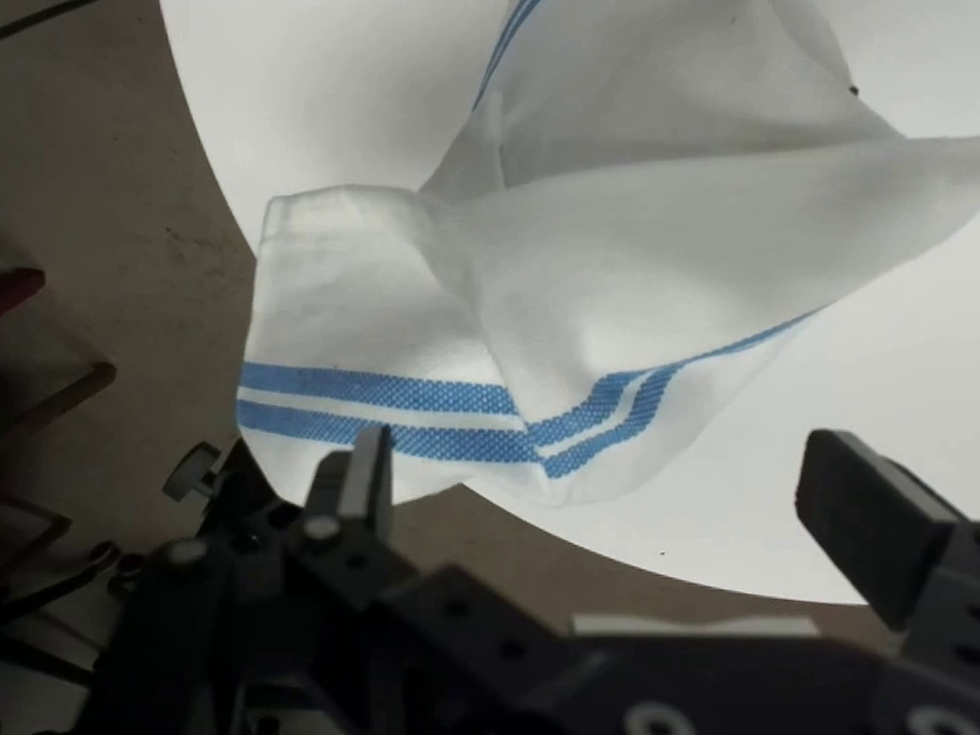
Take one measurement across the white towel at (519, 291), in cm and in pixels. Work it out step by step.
Real size ≈ 22.0 cm
Endpoints: (277, 489), (833, 37)
Size in pixels = √((833 − 277)² + (489 − 37)²) = 717 px
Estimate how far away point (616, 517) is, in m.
0.600
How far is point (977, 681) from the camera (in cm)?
8.0
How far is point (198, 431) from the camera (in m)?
1.771
